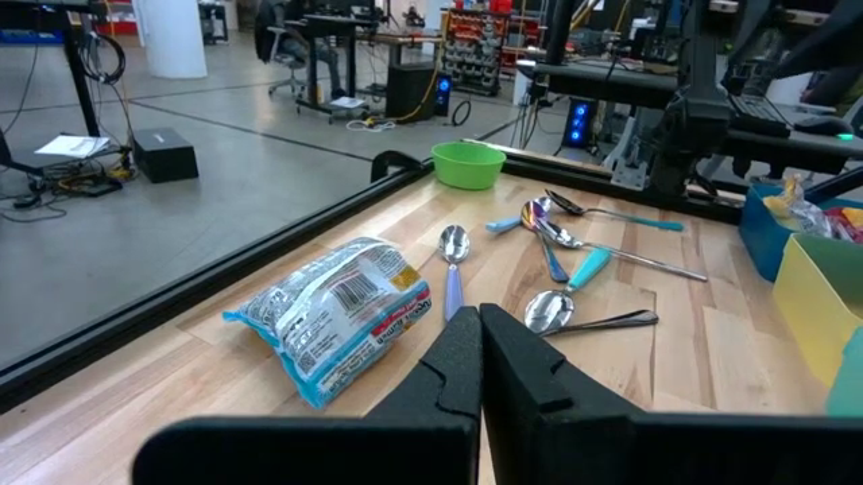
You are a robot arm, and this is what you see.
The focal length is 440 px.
Query: With a depth crop keeping only points closer than some threshold, which of the spoon at column 453, row 247 or the food packet at column 331, row 315 could be kept while the other is removed?
Result: The food packet
Query: A time-of-flight sensor at the camera times light round trips. Which gives the shorter round trip: the spoon at column 453, row 247 or the food packet at column 331, row 315?
Result: The food packet
